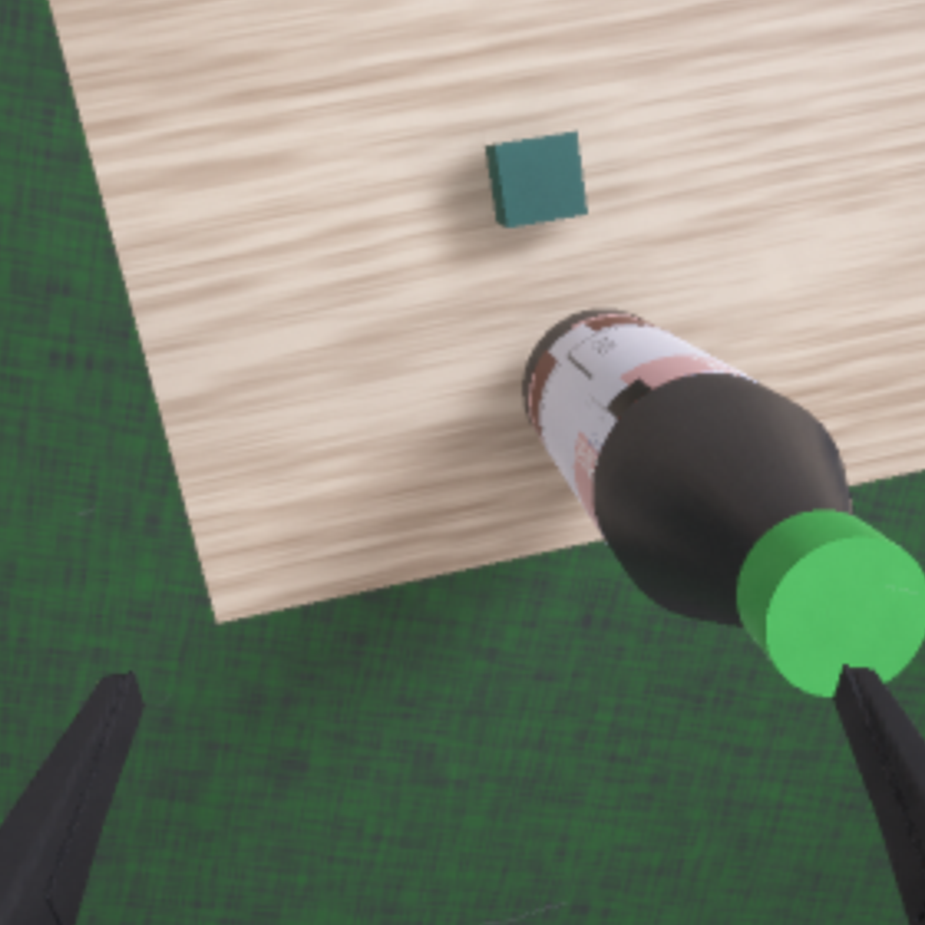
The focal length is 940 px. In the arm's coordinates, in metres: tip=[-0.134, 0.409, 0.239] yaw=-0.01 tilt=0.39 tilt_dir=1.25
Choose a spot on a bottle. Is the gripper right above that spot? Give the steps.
Bottle: pixel (721, 497)
Where the gripper would land: (414, 373)
Offset right in the picture ≈ 0.053 m
Offset up in the picture ≈ 0.006 m (measured parallel to the ground, though from here the point appears below the landing spot)
Picture right, in the arm's axes = (cos(yaw), sin(yaw)) = (cos(-0.01), sin(-0.01)) = (1.000, -0.010)
Picture up, in the arm's axes = (-sin(yaw), cos(yaw)) = (0.010, 1.000)
Move = offset right × picture right + offset up × picture up = 0.053 × (1.000, -0.010) + 0.006 × (0.010, 1.000) = (0.053, 0.005) m
Goal = tip + move = (-0.134, 0.409) + (0.053, 0.005) = (-0.081, 0.414) m
Distance to move = √(0.053² + 0.005²) = 0.053 m
Lined up (within 0.02 m)? 0.053 ≥ 0.02, so no
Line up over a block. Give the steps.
Block: pixel (536, 180)
Where the gripper would land: (414, 373)
Offset right in the picture ≈ 0.038 m
Offset up in the picture ≈ 0.065 m
Picture right, in the arm's axes = (cos(yaw), sin(yaw)) = (cos(-0.01), sin(-0.01)) = (1.000, -0.010)
Picture up, in the arm's axes = (-sin(yaw), cos(yaw)) = (0.010, 1.000)
Move = offset right × picture right + offset up × picture up = 0.038 × (1.000, -0.010) + 0.065 × (0.010, 1.000) = (0.039, 0.065) m
Goal = tip + move = (-0.134, 0.409) + (0.039, 0.065) = (-0.095, 0.474) m
Distance to move = √(0.039² + 0.065²) = 0.076 m
Lined up already (within 0.02 m)? 0.076 ≥ 0.02, so no
